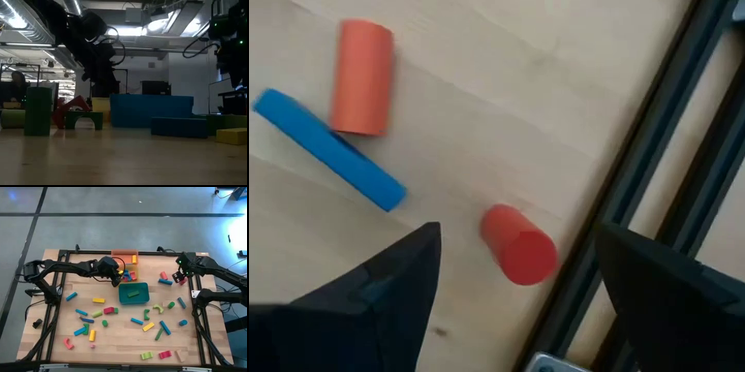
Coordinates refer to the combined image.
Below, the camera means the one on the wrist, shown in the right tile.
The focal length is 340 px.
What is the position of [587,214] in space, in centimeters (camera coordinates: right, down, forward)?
(6.3, 2.0, 23.6)

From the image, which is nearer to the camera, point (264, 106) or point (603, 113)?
point (264, 106)

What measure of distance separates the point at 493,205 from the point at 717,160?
0.509 ft

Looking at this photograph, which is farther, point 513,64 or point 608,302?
point 608,302

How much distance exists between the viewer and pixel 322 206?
0.208m

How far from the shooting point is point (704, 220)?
233 millimetres

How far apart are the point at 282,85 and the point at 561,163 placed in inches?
7.18

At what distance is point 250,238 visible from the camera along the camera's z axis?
202 mm

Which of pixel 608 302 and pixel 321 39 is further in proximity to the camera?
pixel 608 302

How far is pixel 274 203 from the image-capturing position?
0.664 feet

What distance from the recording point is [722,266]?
0.811 feet

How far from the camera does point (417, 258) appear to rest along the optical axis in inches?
3.19

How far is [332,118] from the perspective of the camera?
18.4 centimetres

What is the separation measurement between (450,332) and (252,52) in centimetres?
21.5

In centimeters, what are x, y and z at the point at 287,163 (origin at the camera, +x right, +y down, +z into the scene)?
(-12.9, -1.4, 20.2)

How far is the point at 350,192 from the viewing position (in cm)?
21.0

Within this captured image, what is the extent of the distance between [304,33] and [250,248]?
0.136m
